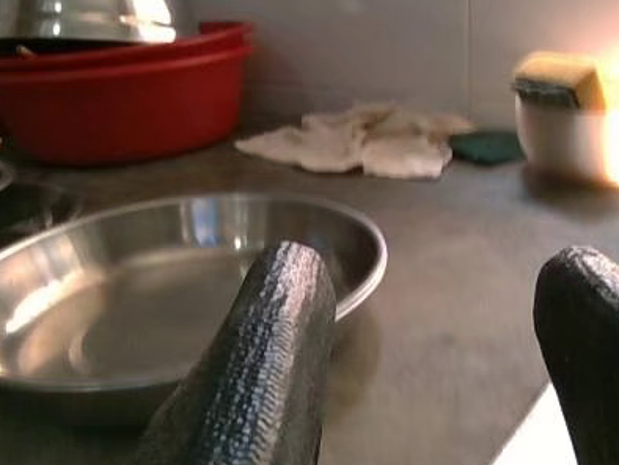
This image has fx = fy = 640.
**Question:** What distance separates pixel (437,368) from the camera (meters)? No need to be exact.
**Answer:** approximately 0.25 meters

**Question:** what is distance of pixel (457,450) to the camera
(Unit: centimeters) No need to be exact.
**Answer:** approximately 21 centimeters

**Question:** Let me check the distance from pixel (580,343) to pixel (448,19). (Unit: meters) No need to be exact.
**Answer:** approximately 0.57 meters

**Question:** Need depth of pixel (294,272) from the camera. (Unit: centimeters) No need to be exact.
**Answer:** approximately 9 centimeters

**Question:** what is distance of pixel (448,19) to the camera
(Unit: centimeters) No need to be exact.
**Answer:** approximately 60 centimeters

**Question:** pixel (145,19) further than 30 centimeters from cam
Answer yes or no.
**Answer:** yes

